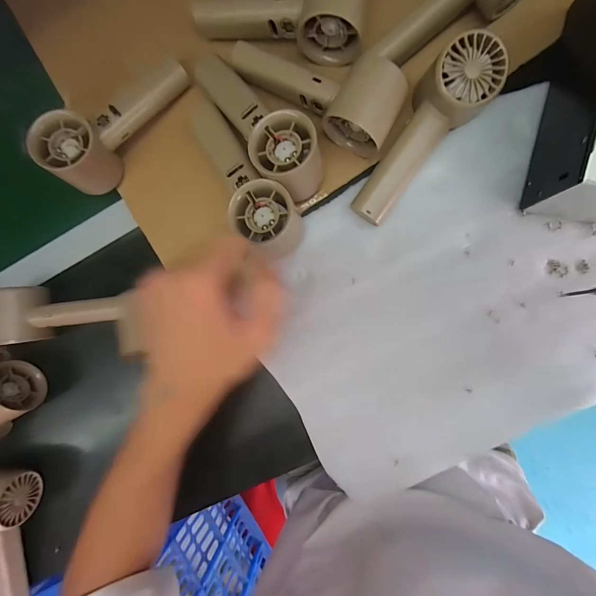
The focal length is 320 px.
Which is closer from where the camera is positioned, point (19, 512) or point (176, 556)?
point (19, 512)

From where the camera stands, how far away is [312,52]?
294 mm

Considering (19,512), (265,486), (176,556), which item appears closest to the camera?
(19,512)

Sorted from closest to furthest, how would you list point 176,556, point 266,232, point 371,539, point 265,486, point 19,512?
point 266,232, point 371,539, point 19,512, point 176,556, point 265,486

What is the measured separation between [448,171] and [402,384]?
20.5 centimetres

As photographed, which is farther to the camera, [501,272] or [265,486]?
[265,486]

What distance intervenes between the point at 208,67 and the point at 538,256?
352 millimetres

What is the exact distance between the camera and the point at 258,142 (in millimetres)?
265

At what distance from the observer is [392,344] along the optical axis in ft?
1.022

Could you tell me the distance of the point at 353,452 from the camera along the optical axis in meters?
0.313

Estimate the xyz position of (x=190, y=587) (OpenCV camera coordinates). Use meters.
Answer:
(-0.151, 0.407, 0.444)

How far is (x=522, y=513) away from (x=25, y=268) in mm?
664

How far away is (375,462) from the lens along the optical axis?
1.013ft

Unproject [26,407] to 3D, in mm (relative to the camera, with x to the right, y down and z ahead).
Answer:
(-290, 117, 337)

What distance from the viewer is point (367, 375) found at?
1.040ft

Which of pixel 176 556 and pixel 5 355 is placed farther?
pixel 176 556

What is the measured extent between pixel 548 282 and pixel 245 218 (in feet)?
0.911

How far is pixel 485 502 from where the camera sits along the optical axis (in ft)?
1.181

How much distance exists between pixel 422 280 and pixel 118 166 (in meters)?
0.327

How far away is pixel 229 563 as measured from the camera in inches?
21.30

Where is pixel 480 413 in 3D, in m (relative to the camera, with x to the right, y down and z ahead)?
(0.167, 0.106, 0.290)

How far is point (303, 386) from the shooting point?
1.047 feet

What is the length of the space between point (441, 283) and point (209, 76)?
0.294 metres
